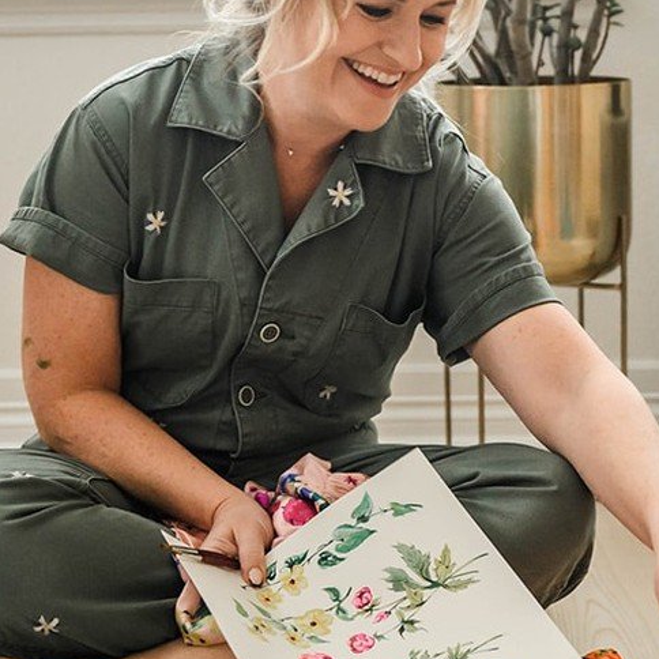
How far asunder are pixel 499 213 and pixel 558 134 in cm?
60

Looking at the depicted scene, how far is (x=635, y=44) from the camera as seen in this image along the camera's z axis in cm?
252

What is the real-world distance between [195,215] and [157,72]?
5.7 inches

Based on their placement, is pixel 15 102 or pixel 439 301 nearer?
pixel 439 301

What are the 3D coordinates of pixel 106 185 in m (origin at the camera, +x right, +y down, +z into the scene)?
(-0.20, -0.13, 1.59)

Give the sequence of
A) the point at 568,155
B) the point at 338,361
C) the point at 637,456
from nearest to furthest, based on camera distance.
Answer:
the point at 637,456 → the point at 338,361 → the point at 568,155

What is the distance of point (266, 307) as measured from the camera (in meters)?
1.60

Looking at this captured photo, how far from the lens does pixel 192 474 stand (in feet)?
5.02

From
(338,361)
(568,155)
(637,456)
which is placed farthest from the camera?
(568,155)

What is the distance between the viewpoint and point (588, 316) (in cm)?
258

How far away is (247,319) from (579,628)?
48cm

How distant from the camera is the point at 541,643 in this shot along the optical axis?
133cm

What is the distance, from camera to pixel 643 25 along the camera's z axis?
8.26ft

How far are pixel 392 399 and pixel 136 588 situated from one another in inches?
44.1

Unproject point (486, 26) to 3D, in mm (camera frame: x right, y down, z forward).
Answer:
(224, -432, 2485)

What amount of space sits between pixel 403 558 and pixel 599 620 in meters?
0.47

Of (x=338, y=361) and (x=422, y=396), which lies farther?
(x=422, y=396)

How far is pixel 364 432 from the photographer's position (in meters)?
1.75

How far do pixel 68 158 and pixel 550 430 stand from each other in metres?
0.50

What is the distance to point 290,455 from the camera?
1.68m

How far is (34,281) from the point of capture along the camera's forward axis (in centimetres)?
159

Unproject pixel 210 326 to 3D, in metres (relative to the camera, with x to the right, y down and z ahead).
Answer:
(-0.11, 0.00, 1.61)
